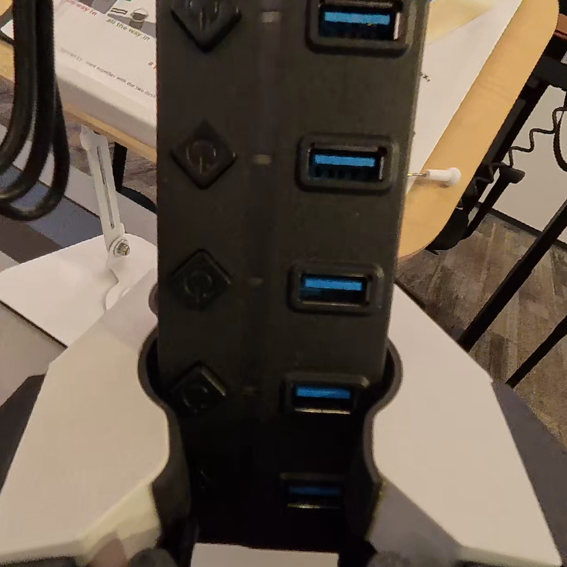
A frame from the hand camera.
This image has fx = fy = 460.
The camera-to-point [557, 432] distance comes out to 186.6 centimeters.
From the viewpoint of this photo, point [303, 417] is 9.1 centimeters away.
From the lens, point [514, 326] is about 255.6 centimeters away.
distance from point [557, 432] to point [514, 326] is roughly 79.6 centimeters
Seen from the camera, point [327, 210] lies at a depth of 8.3 centimeters.
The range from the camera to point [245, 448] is 9.2 centimeters.
